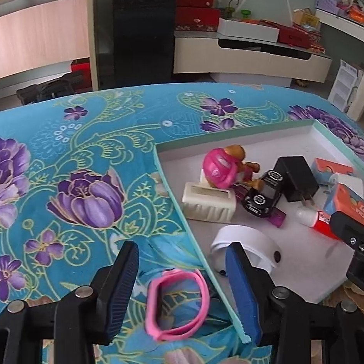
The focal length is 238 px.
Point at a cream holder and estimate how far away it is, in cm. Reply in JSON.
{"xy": [209, 202], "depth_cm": 21.8}
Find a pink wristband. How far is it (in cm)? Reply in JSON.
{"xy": [178, 303], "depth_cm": 18.1}
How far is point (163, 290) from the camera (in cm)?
18.8
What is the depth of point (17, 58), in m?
1.021
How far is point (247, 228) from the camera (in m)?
0.183
